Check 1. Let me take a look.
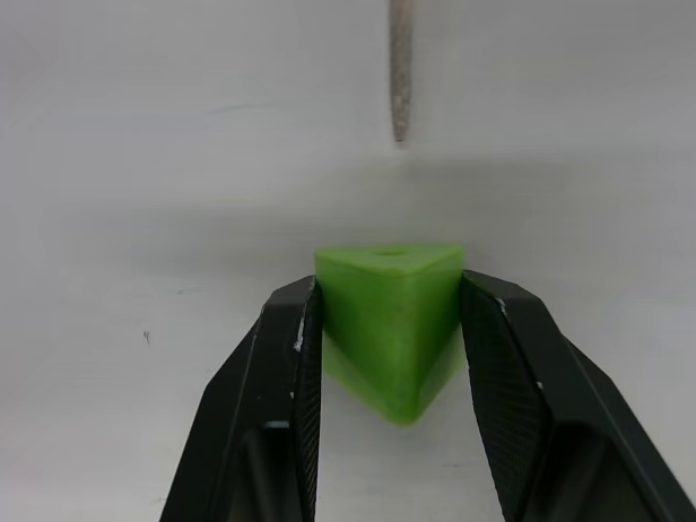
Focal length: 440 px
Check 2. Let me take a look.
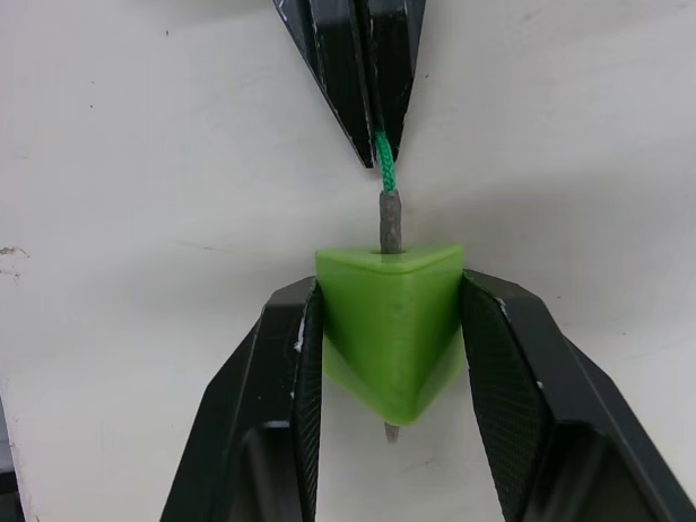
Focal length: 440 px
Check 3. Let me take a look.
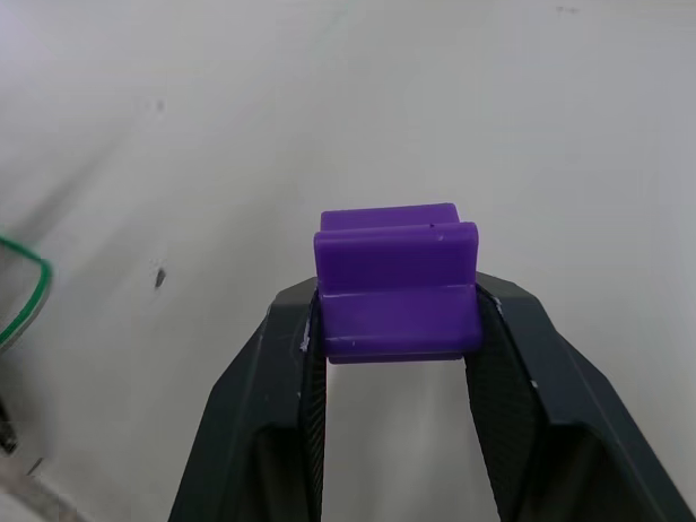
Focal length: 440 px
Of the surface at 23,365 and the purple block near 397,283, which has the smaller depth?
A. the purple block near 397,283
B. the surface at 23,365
A
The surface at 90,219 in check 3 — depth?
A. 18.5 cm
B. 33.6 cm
A
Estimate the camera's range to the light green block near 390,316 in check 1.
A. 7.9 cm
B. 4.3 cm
A
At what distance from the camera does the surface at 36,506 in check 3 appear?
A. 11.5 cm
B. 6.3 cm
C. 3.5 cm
A
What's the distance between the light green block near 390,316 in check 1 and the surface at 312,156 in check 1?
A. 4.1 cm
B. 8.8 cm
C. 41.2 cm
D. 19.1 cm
A
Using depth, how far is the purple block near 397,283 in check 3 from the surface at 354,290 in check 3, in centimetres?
0.8 cm
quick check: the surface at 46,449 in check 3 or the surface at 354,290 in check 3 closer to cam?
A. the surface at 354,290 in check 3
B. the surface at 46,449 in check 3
A
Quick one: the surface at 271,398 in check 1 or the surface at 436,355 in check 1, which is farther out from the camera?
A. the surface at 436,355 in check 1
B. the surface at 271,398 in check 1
A
